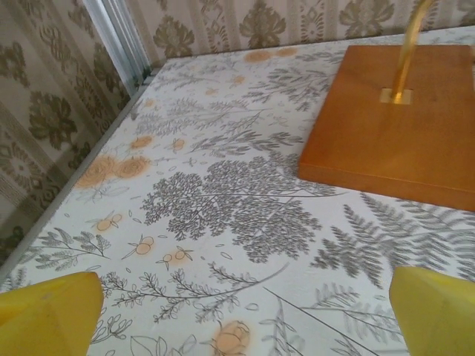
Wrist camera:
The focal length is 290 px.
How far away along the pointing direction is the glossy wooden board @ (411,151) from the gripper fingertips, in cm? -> For the fingertips to be even with the glossy wooden board @ (411,151), the arm must advance 12.7 centimeters.
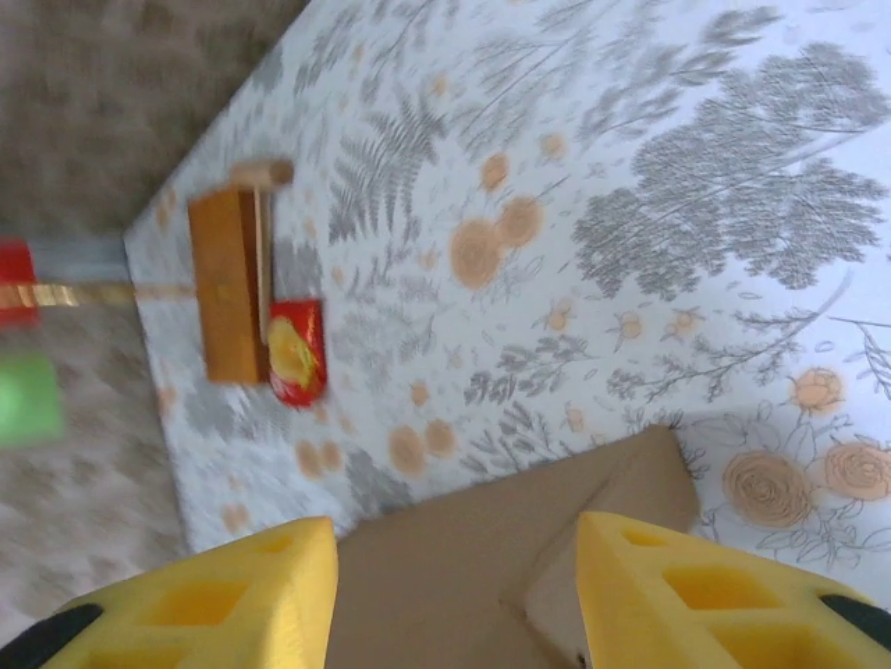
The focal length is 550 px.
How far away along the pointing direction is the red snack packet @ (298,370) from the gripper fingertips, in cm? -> For the fingertips to be even with the red snack packet @ (298,370), the arm must advance 38.5 centimeters.
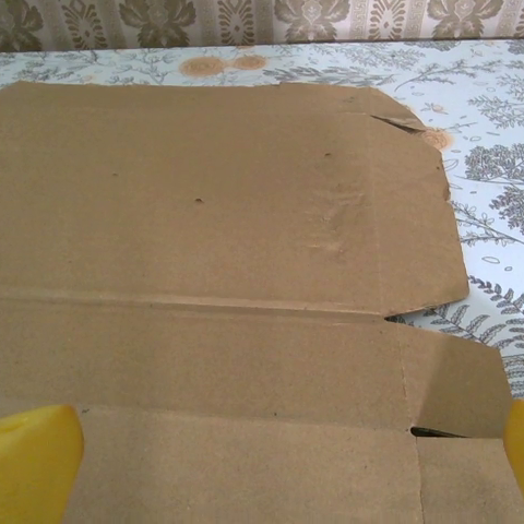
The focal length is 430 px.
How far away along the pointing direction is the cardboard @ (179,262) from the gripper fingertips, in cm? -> For the fingertips to be even with the cardboard @ (179,262), the arm must advance 11.8 centimeters.
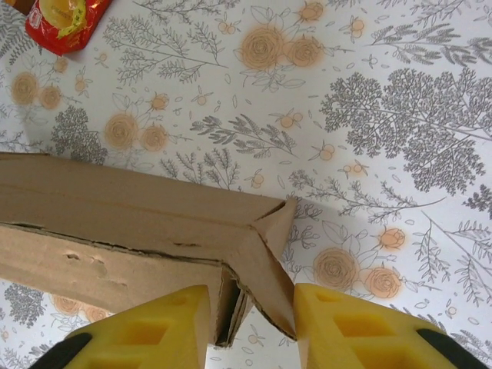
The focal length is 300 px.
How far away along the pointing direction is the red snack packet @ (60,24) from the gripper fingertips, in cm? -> For the fingertips to be even with the red snack packet @ (60,24), the arm must advance 31.4 centimeters.
